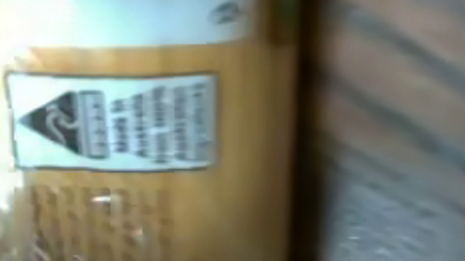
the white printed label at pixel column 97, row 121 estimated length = 2.3 cm
